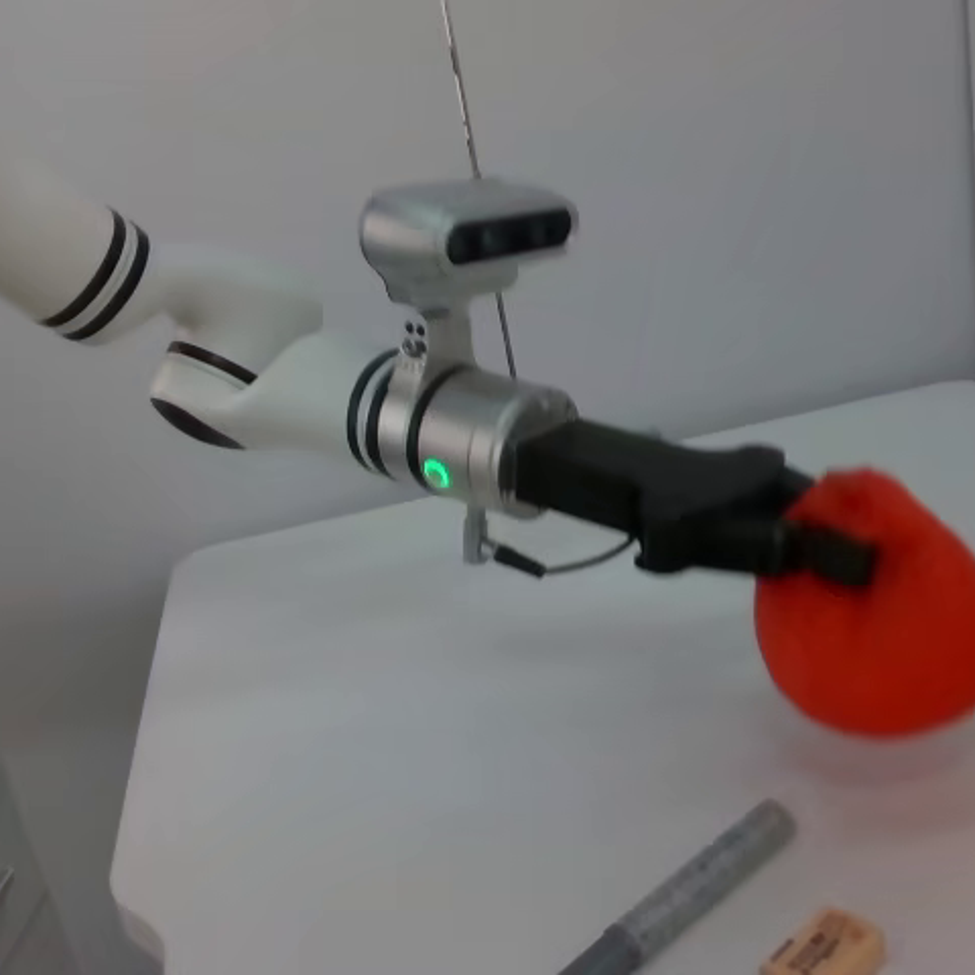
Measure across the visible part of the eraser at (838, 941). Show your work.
Physical size ≈ 2.8 cm
Edges: (787, 941), (884, 941)
Size in pixels = 884 − 787 = 97 px
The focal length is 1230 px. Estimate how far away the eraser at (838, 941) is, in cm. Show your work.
Depth = focal length × physical size ÷ size in pixels = 1230 × 2.8 ÷ 97 = 35.5 cm
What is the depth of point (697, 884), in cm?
40.3
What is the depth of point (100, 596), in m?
0.847
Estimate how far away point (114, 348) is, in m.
0.806
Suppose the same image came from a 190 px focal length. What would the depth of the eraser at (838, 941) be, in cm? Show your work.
Depth = focal length × physical size ÷ size in pixels = 190 × 2.8 ÷ 97 = 5.5 cm
